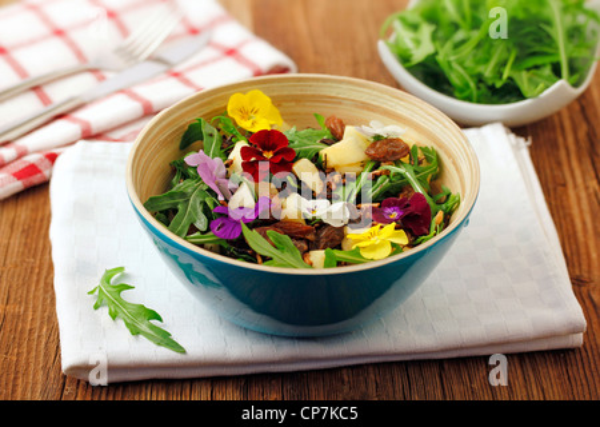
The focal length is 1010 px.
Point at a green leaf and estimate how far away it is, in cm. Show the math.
Position in the image: (131, 311)
Edges: (100, 282), (184, 351)
Apparent span = √((184 − 100)² + (351 − 282)²) = 109 px
Physical span ≈ 6.2 cm
Depth = focal length × physical span / apparent span = 1010 × 6.2 / 109 = 57.4 cm
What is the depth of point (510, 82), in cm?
78.5
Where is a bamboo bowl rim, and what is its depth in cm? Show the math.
Position in the image: (339, 87)
Edges: (128, 162), (478, 162)
Apparent span = 478 − 128 = 350 px
Physical span ≈ 20.4 cm
Depth = focal length × physical span / apparent span = 1010 × 20.4 / 350 = 58.9 cm
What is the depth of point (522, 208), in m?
0.669
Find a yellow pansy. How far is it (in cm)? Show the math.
Position in the image: (378, 240)
Edges: (352, 246), (407, 236)
Apparent span = √((407 − 352)² + (246 − 236)²) = 56 px
Physical span ≈ 3.0 cm
Depth = focal length × physical span / apparent span = 1010 × 3.0 / 56 = 54.1 cm
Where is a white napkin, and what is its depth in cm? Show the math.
Position in the image: (427, 324)
Edges: (55, 284), (567, 280)
Apparent span = √((567 − 55)² + (284 − 280)²) = 512 px
Physical span ≈ 30.7 cm
Depth = focal length × physical span / apparent span = 1010 × 30.7 / 512 = 60.6 cm
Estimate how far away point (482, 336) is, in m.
0.580
